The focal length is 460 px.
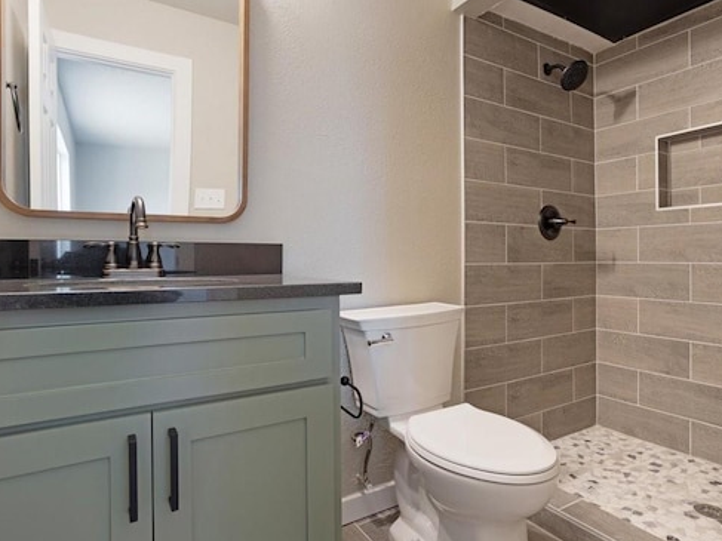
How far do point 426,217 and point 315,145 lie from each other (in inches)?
22.2

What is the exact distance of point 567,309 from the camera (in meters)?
2.37

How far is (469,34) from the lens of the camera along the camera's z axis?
2.03 m

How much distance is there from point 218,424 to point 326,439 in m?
0.26

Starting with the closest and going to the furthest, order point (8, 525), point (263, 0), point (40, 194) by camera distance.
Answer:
point (8, 525)
point (40, 194)
point (263, 0)

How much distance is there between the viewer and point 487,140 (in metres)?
2.09

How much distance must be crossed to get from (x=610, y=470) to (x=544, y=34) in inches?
83.8

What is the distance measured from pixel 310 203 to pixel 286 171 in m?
0.14

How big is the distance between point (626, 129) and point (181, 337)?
2.44 m

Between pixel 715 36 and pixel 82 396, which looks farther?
pixel 715 36

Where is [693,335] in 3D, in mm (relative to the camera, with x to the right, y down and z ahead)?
(1602, 315, 2085)

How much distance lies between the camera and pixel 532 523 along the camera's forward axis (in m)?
1.72

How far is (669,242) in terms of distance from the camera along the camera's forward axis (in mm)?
2169

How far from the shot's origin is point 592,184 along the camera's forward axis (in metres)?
2.50

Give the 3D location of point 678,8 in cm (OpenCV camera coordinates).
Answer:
(150, -124, 204)

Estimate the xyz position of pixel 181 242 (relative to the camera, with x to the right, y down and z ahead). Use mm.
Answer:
(-549, -87, 1472)

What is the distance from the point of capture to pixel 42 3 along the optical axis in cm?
135

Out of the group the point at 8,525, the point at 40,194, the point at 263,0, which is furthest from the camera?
the point at 263,0

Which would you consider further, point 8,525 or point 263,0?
point 263,0

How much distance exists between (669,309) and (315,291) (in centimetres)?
199

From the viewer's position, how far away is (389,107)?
6.08ft

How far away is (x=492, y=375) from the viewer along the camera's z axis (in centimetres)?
211

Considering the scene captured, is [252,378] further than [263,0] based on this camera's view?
No
